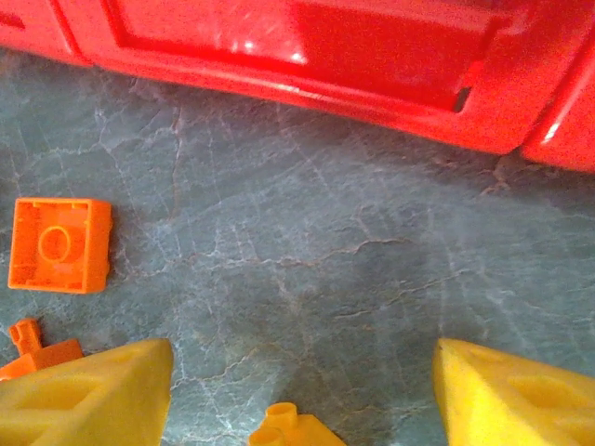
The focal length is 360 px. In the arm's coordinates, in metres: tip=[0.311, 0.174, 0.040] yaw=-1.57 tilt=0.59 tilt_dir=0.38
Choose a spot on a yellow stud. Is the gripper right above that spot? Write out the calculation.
Yellow stud: at (284, 429)
Going straight down, the gripper lands at: (320, 336)
Gap right in the picture ≈ -0.009 m
Gap up in the picture ≈ -0.026 m
Picture right, in the arm's axes = (cos(yaw), sin(yaw)) = (cos(-1.57), sin(-1.57)) = (0.001, -1.000)
Picture up, in the arm's axes = (-sin(yaw), cos(yaw)) = (1.000, 0.001)
Move = gap right × picture right + gap up × picture up = -0.009 × (0.001, -1.000) + (-0.026) × (1.000, 0.001) = (-0.026, 0.009) m
New position = tip + move = (0.311, 0.174) + (-0.026, 0.009) = (0.285, 0.183) m
Length of the move = √((-0.026)² + 0.009²) = 0.028 m
Lined up (within 0.02 m)? 0.028 ≥ 0.02, so no
